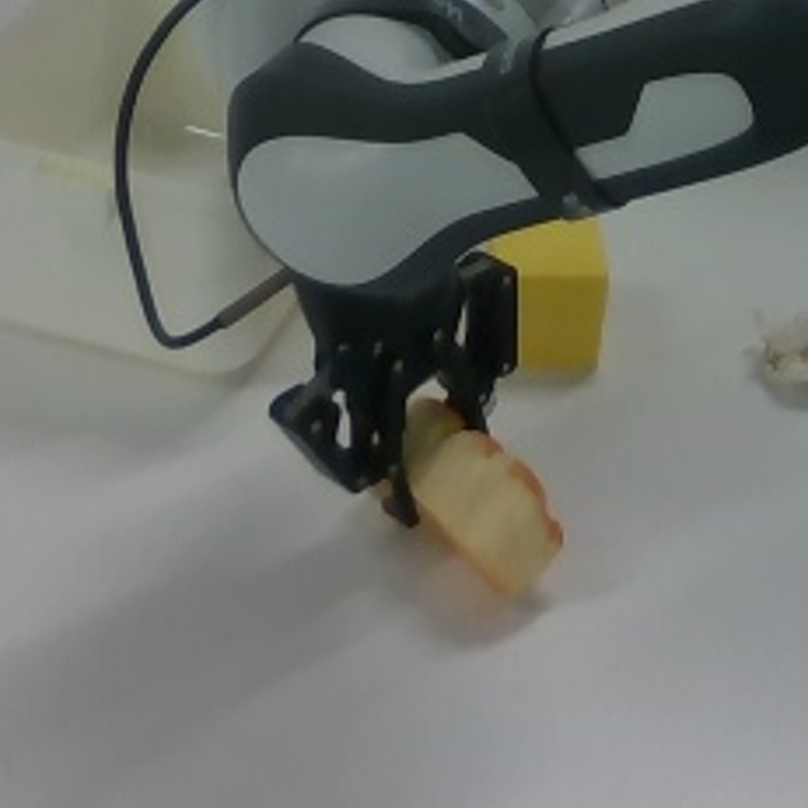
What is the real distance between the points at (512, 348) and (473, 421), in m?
0.042
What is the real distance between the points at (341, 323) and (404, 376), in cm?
4.9
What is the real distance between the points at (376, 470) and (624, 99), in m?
0.370
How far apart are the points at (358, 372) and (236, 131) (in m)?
0.227
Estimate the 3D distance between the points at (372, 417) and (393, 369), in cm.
3.6
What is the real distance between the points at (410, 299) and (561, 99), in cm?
26.4
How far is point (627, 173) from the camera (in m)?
0.706
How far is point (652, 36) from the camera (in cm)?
67.7
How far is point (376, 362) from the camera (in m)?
0.974
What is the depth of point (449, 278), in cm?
95.7
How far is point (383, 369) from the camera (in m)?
0.975
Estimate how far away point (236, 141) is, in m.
0.769
